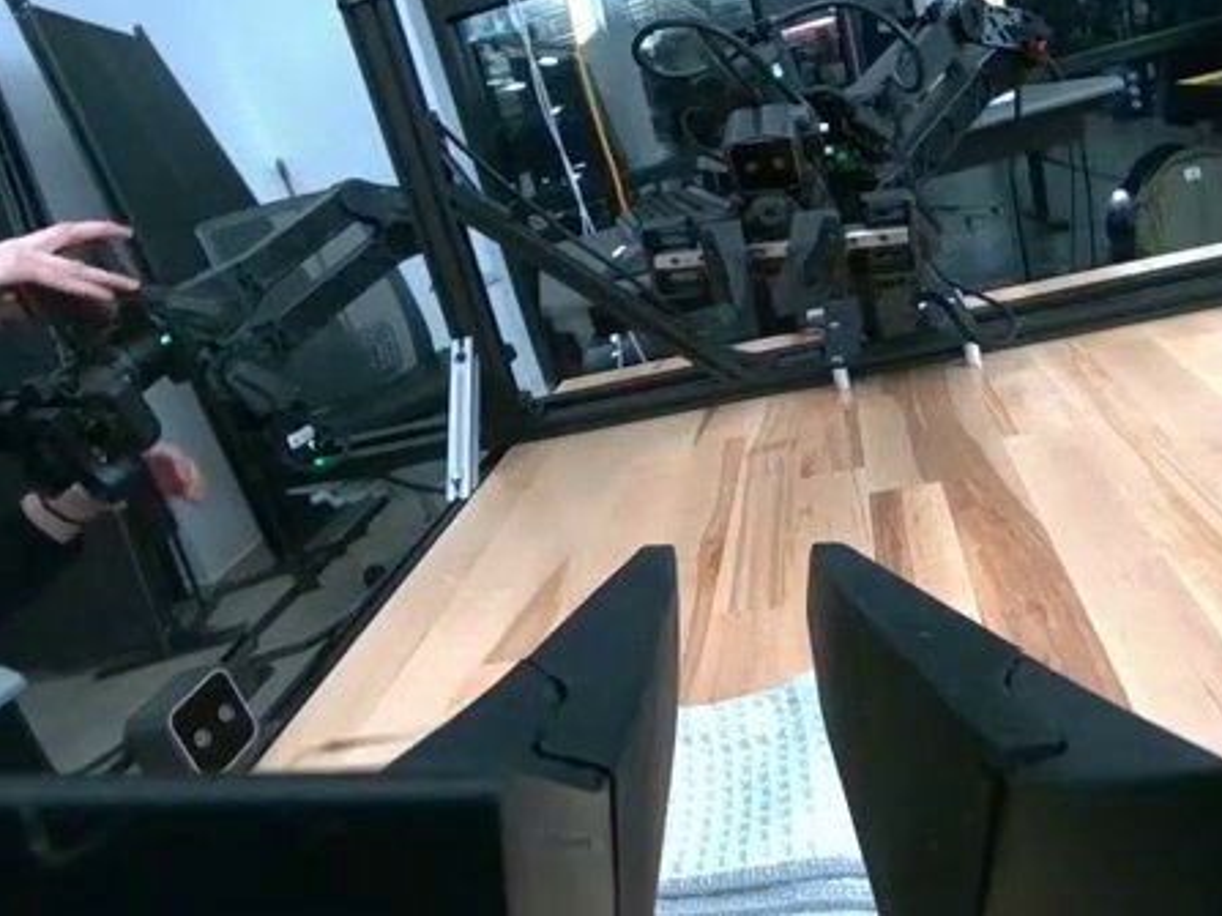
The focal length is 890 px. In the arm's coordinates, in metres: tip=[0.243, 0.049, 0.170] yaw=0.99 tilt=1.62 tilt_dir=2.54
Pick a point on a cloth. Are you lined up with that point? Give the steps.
Cloth: at (758, 857)
Spot straight below the gripper: below the picture
Error right in the picture: about -0.028 m
Error up in the picture: about 0.139 m
Picture right, in the arm's axes = (cos(yaw), sin(yaw)) = (cos(0.99), sin(0.99)) = (0.549, 0.836)
Picture up, in the arm's axes = (-sin(yaw), cos(yaw)) = (-0.836, 0.549)
Move = error right * picture right + error up * picture up = -0.028 * (0.549, 0.836) + 0.139 * (-0.836, 0.549) = (-0.132, 0.053) m
New position = tip + move = (0.243, 0.049) + (-0.132, 0.053) = (0.111, 0.102) m
Distance to move = sqrt((-0.132)^2 + 0.053^2) = 0.142 m
Lined up (within 0.02 m)? 0.142 >= 0.02, so no
